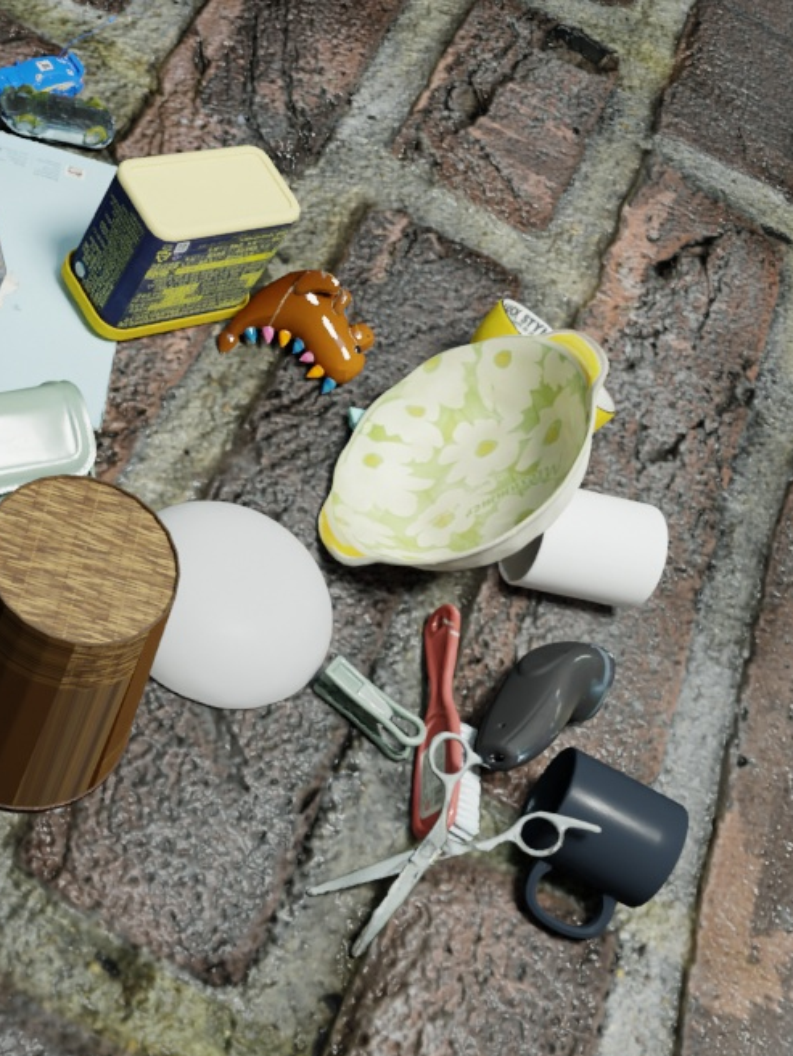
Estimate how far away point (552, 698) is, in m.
0.910
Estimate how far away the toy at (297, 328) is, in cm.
106.6
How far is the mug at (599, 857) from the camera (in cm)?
89.8
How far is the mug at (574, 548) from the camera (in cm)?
103.3
